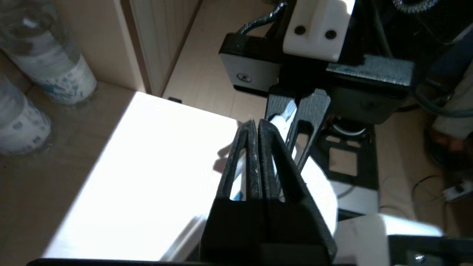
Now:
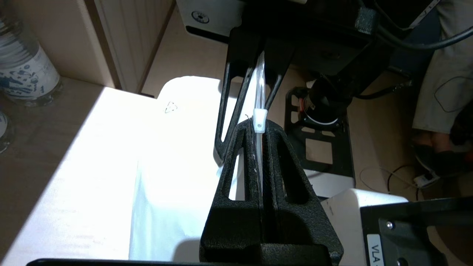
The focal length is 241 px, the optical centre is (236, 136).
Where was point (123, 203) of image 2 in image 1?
[151, 207]
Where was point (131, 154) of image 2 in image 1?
[159, 159]
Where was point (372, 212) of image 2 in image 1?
[400, 242]
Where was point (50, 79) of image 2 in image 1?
[88, 85]
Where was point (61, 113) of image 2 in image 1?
[97, 116]
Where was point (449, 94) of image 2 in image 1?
out of view
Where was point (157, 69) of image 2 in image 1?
[182, 66]
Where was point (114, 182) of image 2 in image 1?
[143, 186]
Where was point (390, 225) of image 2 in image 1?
[419, 258]
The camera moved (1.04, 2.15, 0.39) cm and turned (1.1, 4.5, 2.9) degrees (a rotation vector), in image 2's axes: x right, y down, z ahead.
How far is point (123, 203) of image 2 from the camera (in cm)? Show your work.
Same point in image 1: (151, 207)
Lens distortion: small
With the camera's turn undone = (151, 207) rotated by (-1.1, -4.5, -2.9) degrees = (132, 219)
Shift in y = 219 - 203 = 16 px
Pixels from centre = 219 - 136 = 83 px
Depth = (focal length * move down - pixels from centre * move ahead) / shift = (241 * 2.15 - 83 * 0.39) / 16 = (518.15 - 32.37) / 16 = 485.78 / 16 = 30.4 cm
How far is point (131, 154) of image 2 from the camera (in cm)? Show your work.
Same point in image 1: (159, 159)
Lens distortion: small
With the camera's turn undone = (159, 159) rotated by (-1.1, -4.5, -2.9) degrees = (139, 169)
Shift in y = 169 - 154 = 15 px
Pixels from centre = 169 - 136 = 33 px
Depth = (focal length * move down - pixels from centre * move ahead) / shift = (241 * 2.15 - 33 * 0.39) / 15 = (518.15 - 12.87) / 15 = 505.28 / 15 = 33.7 cm
